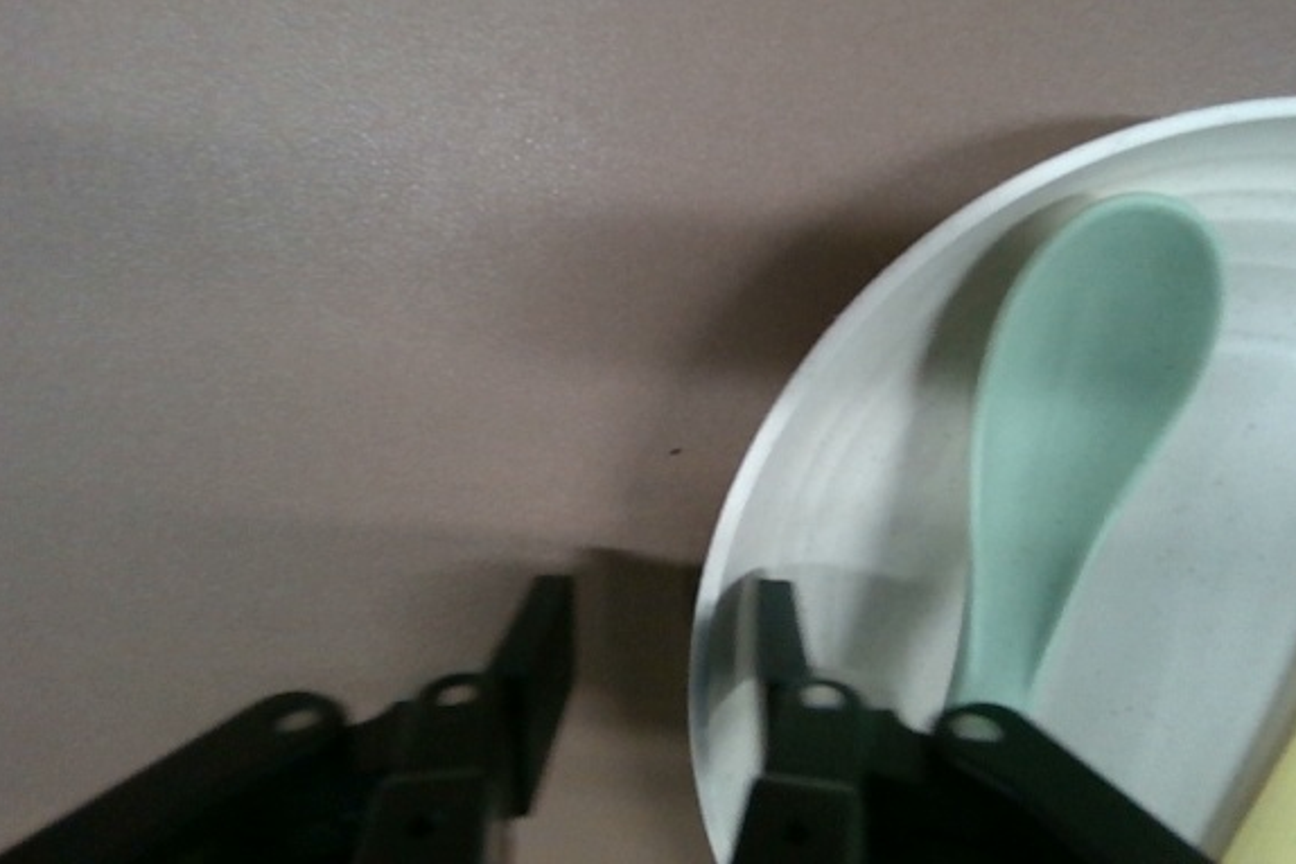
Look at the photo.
What is the maximum extent of the spoon near <1102, 334>?
A: 378 millimeters
B: 173 millimeters
C: 79 millimeters
D: 36 millimeters
C
Give me the range from the camera to the spoon near <1102, 334>.
A: 86 millimeters
B: 466 millimeters
C: 151 millimeters
D: 265 millimeters
C
